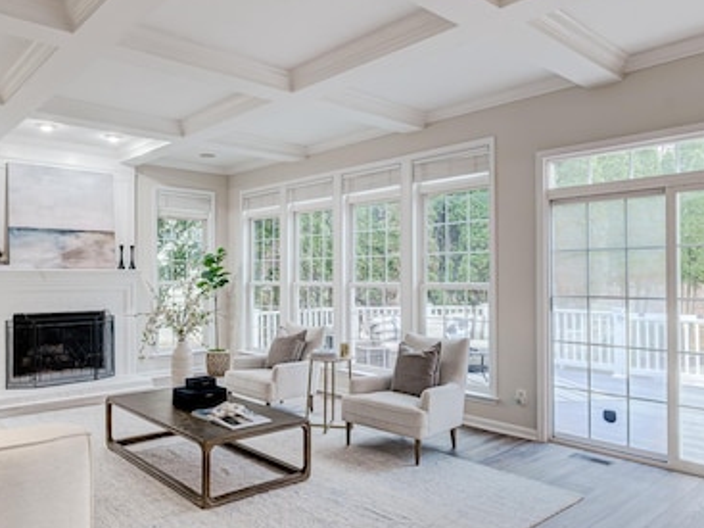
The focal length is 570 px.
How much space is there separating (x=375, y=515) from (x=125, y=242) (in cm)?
461

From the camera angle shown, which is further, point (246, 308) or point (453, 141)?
point (246, 308)

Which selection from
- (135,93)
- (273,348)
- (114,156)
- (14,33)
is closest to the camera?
(14,33)

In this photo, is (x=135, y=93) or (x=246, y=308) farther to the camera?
(x=246, y=308)

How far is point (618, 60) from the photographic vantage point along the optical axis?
4.12m

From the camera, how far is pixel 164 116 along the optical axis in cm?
523

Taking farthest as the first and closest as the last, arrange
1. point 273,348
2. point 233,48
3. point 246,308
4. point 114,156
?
point 246,308 → point 114,156 → point 273,348 → point 233,48

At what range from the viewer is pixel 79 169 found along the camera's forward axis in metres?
6.06

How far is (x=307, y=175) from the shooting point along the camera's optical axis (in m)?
6.49

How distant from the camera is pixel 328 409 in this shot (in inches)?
215

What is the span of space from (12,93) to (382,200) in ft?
11.3

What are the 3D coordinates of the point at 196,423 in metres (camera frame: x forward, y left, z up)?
(3.45, 0.96, -0.98)

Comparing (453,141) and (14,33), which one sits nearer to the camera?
(14,33)

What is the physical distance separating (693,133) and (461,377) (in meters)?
2.19

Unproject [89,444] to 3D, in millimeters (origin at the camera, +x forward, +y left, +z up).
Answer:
(2126, 1024, -702)

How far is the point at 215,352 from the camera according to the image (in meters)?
5.27

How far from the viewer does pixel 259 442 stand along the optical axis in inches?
172

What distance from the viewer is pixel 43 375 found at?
18.6 feet

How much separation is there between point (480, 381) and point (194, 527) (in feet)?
9.76

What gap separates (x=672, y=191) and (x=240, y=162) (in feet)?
15.3

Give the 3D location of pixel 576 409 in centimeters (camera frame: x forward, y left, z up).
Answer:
(461, -168, -111)

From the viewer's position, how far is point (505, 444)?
4561 mm

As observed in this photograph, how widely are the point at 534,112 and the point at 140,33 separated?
9.90 ft
